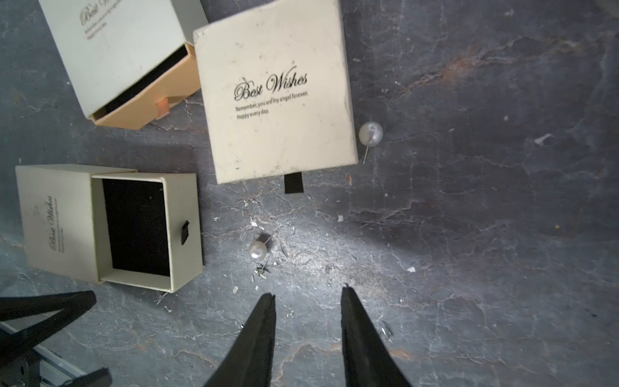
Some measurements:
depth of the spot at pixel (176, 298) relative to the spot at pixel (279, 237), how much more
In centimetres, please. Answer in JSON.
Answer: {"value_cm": 3.2}
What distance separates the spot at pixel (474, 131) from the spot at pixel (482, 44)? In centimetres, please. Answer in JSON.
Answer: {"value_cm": 4.2}
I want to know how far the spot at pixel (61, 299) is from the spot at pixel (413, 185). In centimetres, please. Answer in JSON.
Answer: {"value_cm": 27.2}
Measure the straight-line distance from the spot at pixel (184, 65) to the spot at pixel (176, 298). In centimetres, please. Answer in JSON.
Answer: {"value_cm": 17.5}
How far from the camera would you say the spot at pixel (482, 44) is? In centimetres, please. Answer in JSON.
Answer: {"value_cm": 11.5}
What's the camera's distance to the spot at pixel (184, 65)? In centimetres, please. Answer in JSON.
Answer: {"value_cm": 12.8}
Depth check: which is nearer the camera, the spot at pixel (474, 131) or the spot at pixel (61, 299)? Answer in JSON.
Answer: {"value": "spot at pixel (474, 131)"}
